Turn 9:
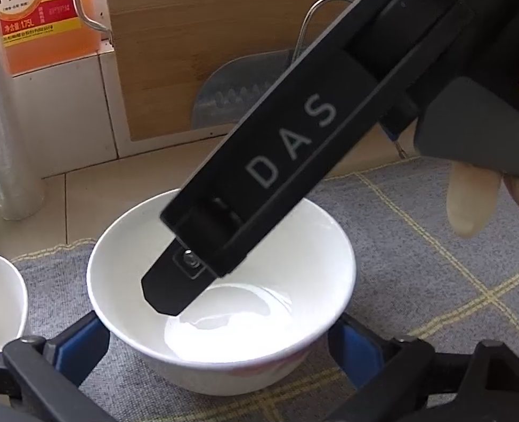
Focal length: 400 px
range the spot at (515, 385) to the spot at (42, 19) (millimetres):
385
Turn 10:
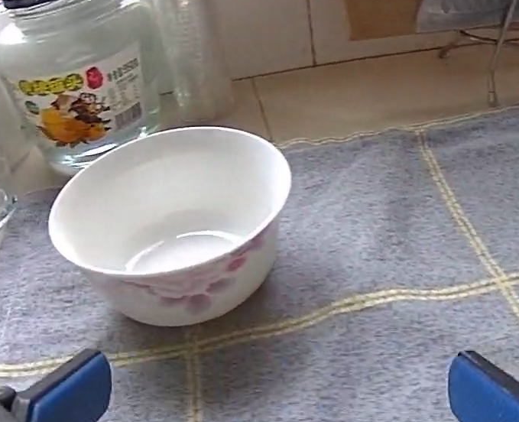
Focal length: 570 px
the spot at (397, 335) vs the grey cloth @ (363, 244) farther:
grey cloth @ (363, 244)
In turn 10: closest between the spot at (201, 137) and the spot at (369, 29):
spot at (201, 137)
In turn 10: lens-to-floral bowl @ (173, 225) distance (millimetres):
301
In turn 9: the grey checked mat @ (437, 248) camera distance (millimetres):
255
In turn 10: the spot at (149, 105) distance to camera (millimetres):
391
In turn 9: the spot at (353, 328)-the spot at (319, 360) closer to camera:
spot at (353, 328)
